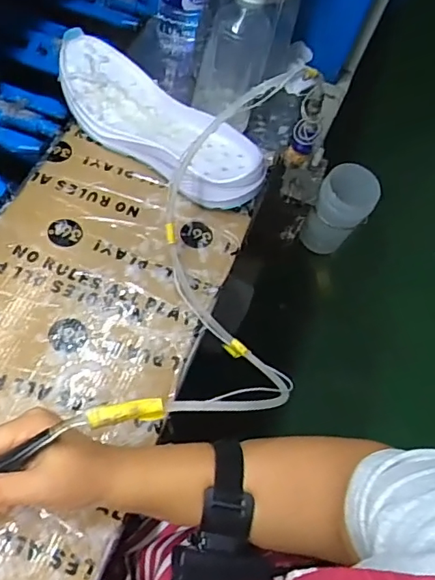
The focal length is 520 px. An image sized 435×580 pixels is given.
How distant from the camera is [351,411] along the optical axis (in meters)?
1.487

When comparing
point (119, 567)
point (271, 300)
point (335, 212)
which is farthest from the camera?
point (271, 300)

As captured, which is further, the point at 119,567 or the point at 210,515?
the point at 119,567

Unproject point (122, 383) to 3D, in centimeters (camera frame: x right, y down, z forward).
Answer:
(-8.3, 8.2, 45.3)

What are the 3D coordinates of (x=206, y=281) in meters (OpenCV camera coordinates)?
(-0.011, -0.008, 0.521)

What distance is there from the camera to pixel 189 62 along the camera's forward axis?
0.681m

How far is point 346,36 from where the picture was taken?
0.650m

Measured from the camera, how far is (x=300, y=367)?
1.532 m

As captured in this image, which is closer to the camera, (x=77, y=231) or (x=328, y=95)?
(x=77, y=231)

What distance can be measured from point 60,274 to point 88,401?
12.8 centimetres

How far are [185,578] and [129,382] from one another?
0.157 meters

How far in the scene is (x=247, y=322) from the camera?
1.576 metres

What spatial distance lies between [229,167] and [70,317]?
9.30 inches

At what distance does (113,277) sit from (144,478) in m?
0.204

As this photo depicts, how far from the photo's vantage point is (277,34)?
1.905ft

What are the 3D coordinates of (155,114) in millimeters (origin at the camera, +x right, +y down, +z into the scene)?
(-72, -203, 591)

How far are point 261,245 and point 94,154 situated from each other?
2.184 ft

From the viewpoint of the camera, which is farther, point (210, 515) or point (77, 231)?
point (77, 231)

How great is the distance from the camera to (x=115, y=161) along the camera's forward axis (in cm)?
57.2

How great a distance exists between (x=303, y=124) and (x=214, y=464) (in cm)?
40.1

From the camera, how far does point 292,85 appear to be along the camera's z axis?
68.8 centimetres

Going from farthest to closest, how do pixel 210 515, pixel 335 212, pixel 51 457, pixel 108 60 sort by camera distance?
1. pixel 335 212
2. pixel 108 60
3. pixel 210 515
4. pixel 51 457

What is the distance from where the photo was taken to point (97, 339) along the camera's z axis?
0.468 meters
